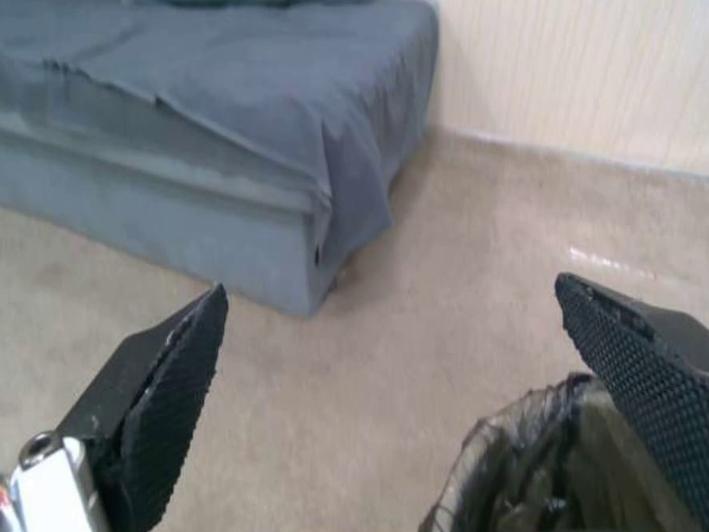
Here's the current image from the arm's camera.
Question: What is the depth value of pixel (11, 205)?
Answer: About 936 millimeters.

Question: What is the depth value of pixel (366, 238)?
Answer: About 622 millimeters.

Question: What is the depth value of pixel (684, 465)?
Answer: About 79 millimeters.

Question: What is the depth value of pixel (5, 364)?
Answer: About 612 millimeters.

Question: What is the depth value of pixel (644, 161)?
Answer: About 1098 millimeters.

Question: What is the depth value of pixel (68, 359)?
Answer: About 623 millimeters.

